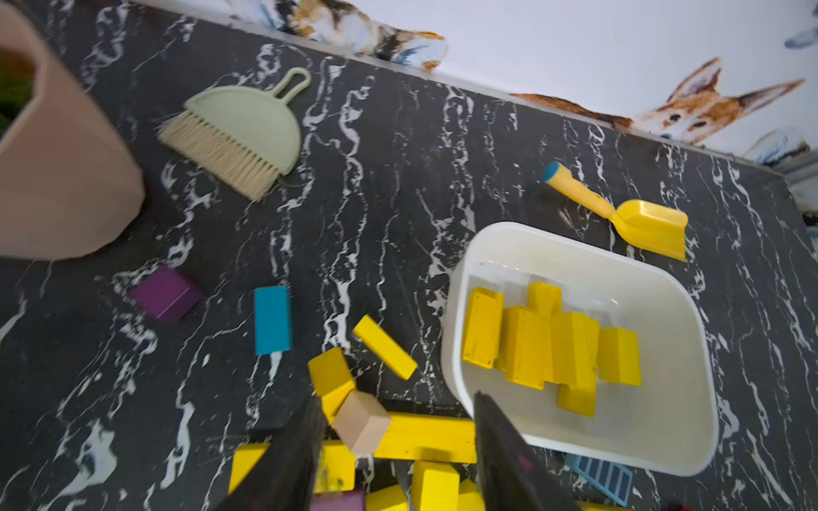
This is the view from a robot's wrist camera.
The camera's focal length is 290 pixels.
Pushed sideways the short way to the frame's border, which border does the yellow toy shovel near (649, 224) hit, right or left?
right

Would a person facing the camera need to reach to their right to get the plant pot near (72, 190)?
yes

